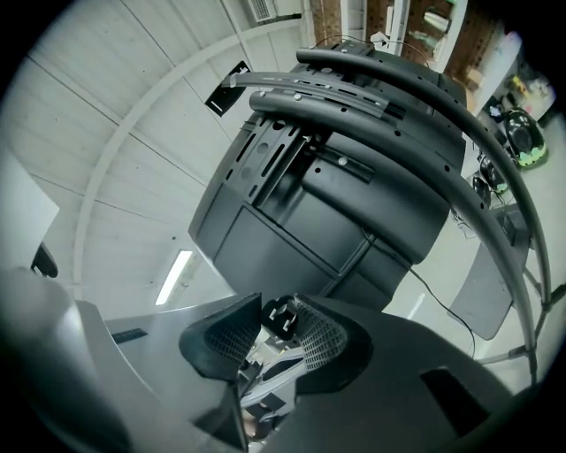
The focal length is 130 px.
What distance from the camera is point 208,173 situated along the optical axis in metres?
1.689

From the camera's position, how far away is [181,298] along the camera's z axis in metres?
2.510

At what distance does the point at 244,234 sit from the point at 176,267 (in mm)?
1925

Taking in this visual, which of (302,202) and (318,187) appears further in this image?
(302,202)

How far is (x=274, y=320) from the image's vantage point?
0.099 metres

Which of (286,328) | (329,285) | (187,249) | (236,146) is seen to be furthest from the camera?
(187,249)

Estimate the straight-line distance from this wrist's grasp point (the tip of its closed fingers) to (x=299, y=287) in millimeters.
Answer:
232

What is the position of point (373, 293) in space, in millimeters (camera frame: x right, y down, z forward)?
(186, 130, 223)

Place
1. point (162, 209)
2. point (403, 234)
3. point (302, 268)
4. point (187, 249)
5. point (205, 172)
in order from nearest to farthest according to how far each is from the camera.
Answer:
point (403, 234), point (302, 268), point (162, 209), point (205, 172), point (187, 249)

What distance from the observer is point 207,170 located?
1642mm

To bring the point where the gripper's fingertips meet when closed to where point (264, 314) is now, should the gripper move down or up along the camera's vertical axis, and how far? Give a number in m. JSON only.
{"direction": "down", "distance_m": 0.019}

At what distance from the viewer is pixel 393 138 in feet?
0.466

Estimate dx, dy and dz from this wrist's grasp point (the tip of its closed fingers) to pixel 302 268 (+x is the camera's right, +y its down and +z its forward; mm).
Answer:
(58, 43, 209)

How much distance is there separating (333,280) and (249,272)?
9.16 inches

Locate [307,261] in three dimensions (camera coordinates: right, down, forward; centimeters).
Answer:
(6.3, 7.8, 31.1)

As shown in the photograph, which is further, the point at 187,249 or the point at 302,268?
the point at 187,249

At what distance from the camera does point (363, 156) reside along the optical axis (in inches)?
9.29

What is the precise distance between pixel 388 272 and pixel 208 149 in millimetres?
2027

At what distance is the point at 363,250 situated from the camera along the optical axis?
259 millimetres

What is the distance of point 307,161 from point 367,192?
0.563 feet

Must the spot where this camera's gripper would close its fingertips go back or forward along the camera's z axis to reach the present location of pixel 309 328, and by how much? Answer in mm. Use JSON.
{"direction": "back", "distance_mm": 26}

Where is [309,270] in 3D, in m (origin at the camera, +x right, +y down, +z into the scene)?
(0.069, 0.099, 0.307)

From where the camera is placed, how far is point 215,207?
45.6 cm

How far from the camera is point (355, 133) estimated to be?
17.7cm

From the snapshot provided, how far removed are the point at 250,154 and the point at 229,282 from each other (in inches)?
15.33

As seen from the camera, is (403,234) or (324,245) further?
(324,245)

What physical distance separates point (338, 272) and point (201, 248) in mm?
490
